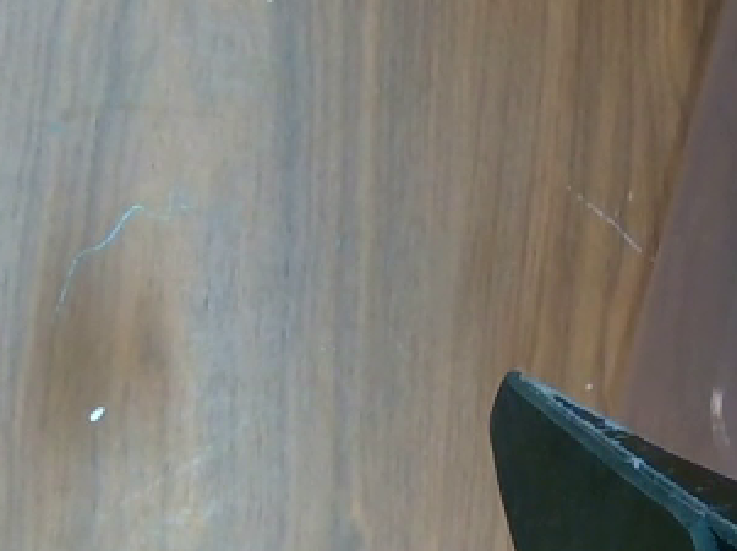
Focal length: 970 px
depth of the spot at (209,486): 312 millimetres
the spot at (206,434) distance from viewpoint: 311 millimetres
camera range to the spot at (121,532): 302 millimetres
the spot at (57,491) camera depth: 295 millimetres
depth of the spot at (143,353): 303 millimetres
the spot at (86,96) depth value: 296 millimetres
the spot at (104,302) camera distance: 299 millimetres
